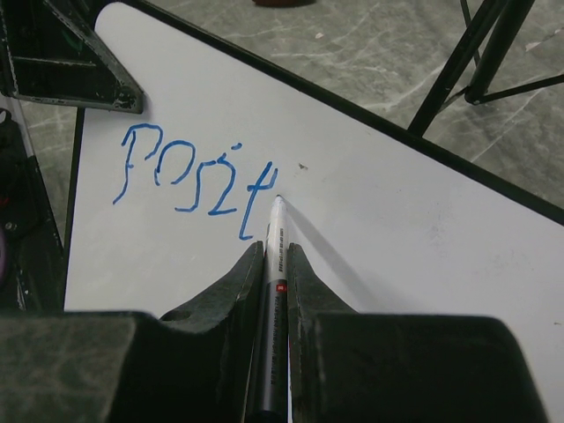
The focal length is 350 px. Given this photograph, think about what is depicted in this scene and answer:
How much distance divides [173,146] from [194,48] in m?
0.059

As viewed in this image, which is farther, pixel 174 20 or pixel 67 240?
pixel 67 240

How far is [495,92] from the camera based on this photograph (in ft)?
1.143

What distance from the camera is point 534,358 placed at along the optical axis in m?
0.173

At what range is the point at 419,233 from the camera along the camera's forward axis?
173 millimetres

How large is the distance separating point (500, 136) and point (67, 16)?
1.293 ft

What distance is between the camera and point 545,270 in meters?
0.159

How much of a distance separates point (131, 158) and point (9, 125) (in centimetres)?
44.4

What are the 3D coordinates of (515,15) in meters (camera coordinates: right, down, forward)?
(0.173, -0.149, 0.260)

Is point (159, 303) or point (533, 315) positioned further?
point (159, 303)

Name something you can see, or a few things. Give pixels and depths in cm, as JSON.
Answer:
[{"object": "marker", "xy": [276, 236], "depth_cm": 15.1}, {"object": "writing", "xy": [197, 181], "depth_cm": 21.3}]

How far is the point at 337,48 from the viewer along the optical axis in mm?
448

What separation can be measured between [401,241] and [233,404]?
12.7cm

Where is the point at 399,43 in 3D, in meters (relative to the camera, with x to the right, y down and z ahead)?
(0.139, -0.209, 0.430)

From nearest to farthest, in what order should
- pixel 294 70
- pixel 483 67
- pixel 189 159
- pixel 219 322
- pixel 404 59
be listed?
pixel 219 322, pixel 189 159, pixel 483 67, pixel 404 59, pixel 294 70

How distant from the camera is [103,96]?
0.204m

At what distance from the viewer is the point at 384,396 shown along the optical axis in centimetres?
2.9

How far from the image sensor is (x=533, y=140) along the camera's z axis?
1.175 feet
